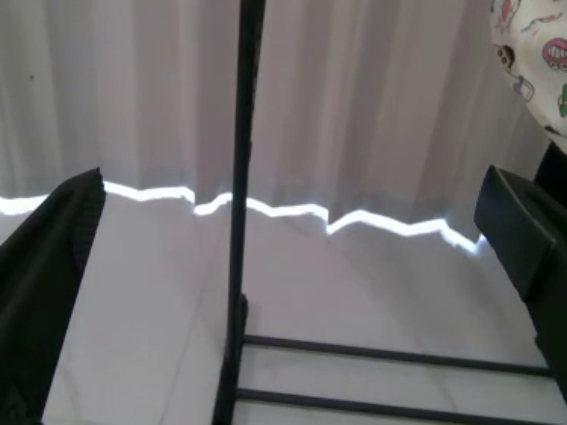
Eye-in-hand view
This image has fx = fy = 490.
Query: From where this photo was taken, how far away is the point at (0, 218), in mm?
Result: About 1276 mm from the camera.
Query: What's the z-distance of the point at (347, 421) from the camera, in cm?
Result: Depth: 95.6 cm.
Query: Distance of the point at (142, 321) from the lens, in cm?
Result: That's 108.6 cm.
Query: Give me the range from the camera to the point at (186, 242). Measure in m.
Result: About 1.304 m.
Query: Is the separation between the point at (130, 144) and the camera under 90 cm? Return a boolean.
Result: False
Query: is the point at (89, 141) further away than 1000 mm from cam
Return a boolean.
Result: True
